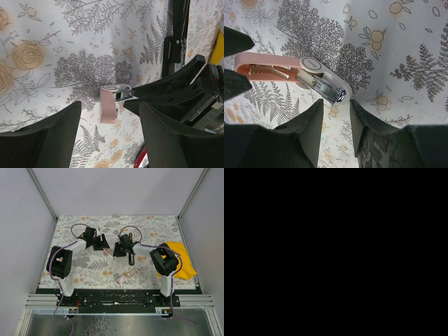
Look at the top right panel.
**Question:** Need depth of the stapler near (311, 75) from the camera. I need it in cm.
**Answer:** ~14.2 centimeters

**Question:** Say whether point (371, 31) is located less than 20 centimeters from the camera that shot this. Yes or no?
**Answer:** yes

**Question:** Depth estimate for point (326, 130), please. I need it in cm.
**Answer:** ~18.9 centimeters

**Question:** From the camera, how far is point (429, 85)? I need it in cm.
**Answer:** ~11.0 centimeters

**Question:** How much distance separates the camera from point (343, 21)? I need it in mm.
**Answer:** ~126 millimeters

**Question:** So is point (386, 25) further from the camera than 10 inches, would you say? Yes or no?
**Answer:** no

